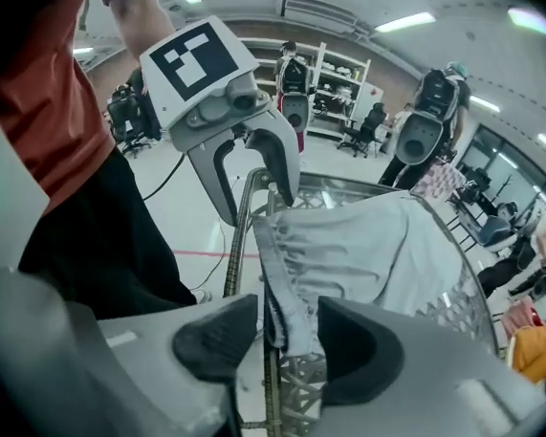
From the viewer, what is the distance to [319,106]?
2.672 metres

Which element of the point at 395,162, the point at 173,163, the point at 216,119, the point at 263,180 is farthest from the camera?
the point at 173,163

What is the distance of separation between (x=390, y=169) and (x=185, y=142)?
1737mm

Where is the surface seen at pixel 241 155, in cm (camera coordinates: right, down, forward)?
(-45.9, -90.4, 197.0)

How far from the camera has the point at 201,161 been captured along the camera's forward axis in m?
0.136

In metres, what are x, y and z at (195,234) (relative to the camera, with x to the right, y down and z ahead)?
(-0.610, 0.123, 1.064)

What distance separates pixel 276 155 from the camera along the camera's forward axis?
0.524 feet

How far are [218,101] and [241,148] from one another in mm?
2281

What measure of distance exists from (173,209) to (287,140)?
4.642ft

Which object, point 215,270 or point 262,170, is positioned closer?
point 262,170

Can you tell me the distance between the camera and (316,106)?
2.684m

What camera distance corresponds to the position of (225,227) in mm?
1133

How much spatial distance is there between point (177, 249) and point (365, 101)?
428.4 cm

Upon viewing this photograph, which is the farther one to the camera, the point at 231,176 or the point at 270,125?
the point at 231,176

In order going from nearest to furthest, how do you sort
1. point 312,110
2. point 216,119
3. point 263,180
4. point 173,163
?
1. point 216,119
2. point 263,180
3. point 173,163
4. point 312,110

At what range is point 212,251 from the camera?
99.2 cm

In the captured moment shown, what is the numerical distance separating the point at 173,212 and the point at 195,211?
217mm

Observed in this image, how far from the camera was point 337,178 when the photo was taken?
1.203ft

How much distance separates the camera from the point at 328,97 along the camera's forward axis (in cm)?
257.3

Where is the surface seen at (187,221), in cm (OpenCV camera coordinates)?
(-72.3, 1.9, 113.8)

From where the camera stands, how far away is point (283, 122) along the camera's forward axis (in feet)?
0.456

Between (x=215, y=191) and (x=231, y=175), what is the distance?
1.571 metres
